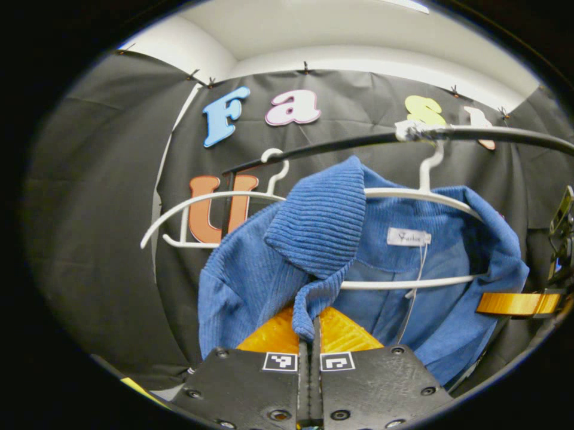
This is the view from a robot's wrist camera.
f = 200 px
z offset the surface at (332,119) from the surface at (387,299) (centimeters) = 46.7
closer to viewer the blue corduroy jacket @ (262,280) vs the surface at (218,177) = blue corduroy jacket @ (262,280)
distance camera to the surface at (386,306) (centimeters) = 13.9
